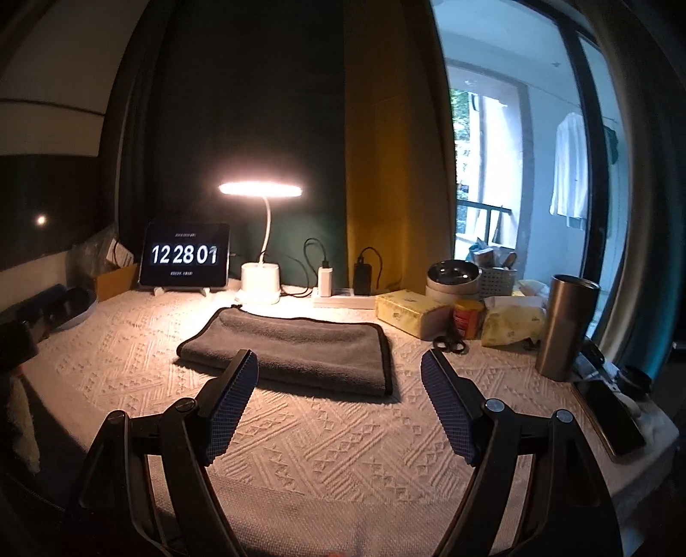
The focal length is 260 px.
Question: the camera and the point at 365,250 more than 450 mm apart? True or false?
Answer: True

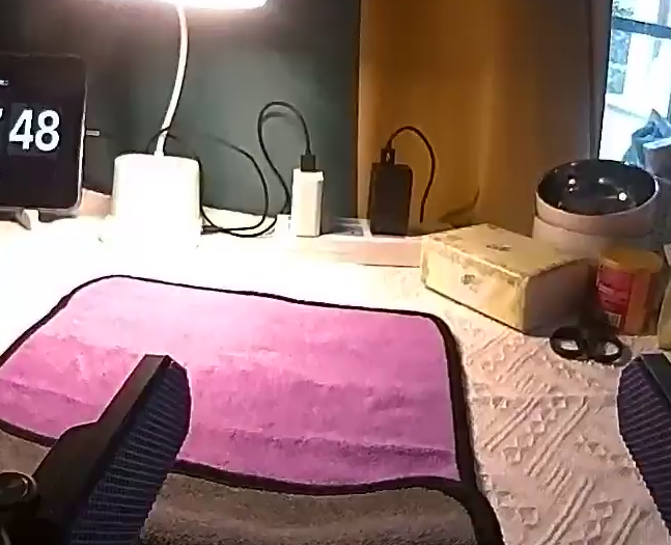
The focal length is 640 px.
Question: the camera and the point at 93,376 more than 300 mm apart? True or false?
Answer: True

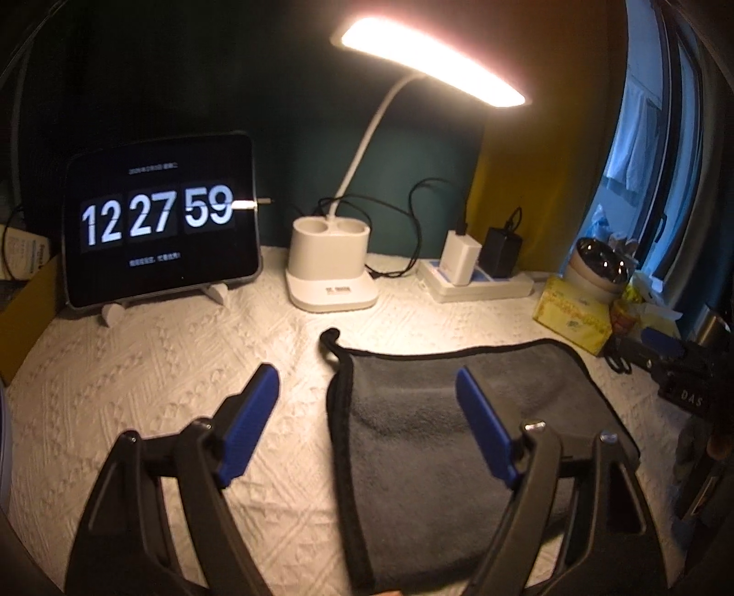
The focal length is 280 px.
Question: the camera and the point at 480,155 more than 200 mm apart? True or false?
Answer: True

